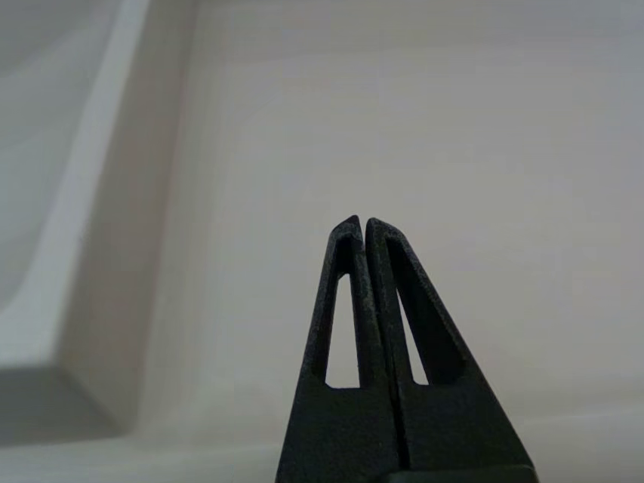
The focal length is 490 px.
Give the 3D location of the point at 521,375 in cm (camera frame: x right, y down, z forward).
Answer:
(8.4, 5.6, 20.0)

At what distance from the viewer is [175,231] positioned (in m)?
0.261

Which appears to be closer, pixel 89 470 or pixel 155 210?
pixel 89 470

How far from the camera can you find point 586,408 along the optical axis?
0.625 feet

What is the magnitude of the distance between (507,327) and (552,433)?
48 mm

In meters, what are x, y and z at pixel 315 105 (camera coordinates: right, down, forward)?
(-0.004, -0.087, 0.313)

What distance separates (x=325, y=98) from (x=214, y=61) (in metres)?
0.092

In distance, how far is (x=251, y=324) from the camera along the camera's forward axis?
8.85 inches

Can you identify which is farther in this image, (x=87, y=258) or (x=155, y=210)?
(x=155, y=210)

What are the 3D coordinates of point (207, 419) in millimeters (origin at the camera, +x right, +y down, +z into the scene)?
(-48, 74, 200)

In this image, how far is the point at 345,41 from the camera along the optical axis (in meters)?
0.354

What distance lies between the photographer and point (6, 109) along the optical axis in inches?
14.76

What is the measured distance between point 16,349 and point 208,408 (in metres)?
0.078

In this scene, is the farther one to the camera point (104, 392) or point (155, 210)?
point (155, 210)

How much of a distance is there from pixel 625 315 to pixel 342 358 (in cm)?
13.0

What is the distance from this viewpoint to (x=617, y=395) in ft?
0.633

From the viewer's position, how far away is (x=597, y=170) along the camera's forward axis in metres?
0.267

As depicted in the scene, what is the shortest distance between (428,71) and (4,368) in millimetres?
290

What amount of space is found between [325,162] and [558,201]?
0.129 m

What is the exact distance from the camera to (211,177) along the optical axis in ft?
0.922

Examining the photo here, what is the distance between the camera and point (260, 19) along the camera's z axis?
378 mm
